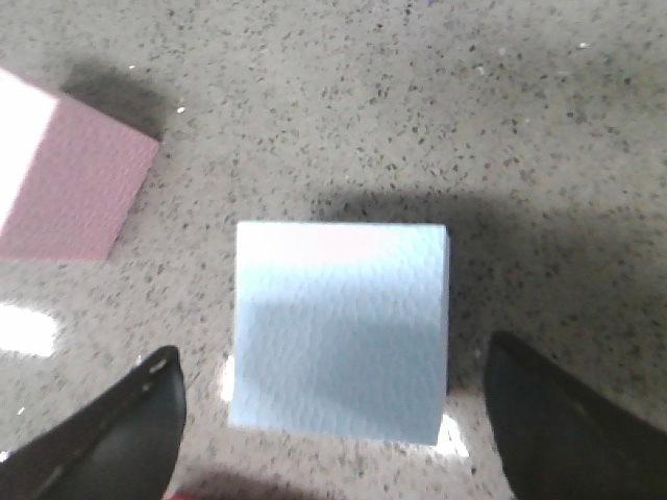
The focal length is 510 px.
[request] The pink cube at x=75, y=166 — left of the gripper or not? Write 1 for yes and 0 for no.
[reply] 1
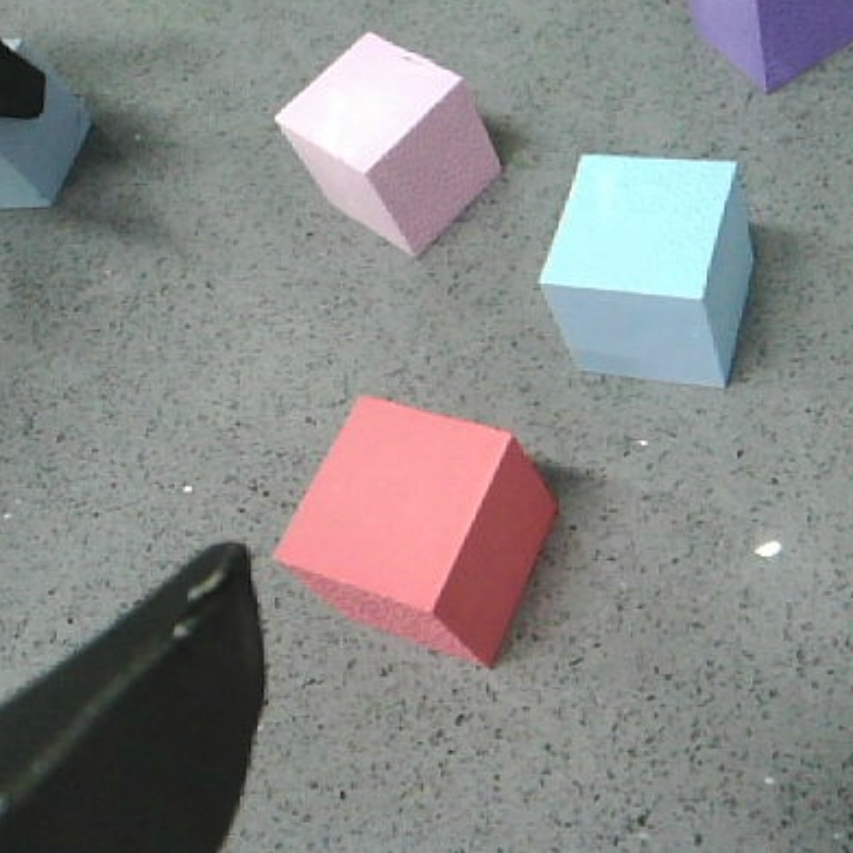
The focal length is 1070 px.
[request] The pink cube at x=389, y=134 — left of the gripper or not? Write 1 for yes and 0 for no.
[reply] 1
